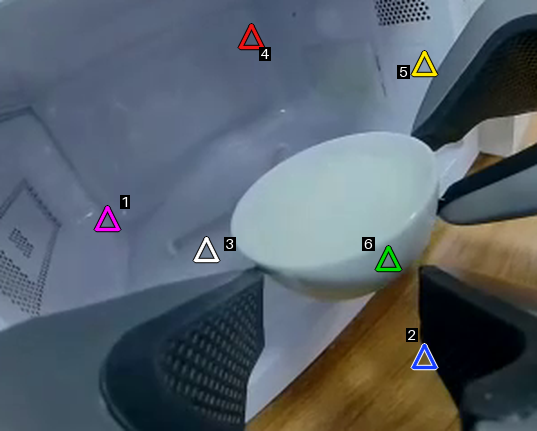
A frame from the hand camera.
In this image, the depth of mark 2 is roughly 14.8 cm.
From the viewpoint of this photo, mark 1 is 30.3 cm away.
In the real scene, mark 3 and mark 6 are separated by 17.0 cm, point to point.
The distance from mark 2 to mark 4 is 37.2 cm.
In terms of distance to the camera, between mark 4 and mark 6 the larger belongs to mark 4.
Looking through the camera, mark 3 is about 23.3 cm away.
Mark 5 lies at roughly 15.9 cm from the camera.
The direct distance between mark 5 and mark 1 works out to 34.9 cm.
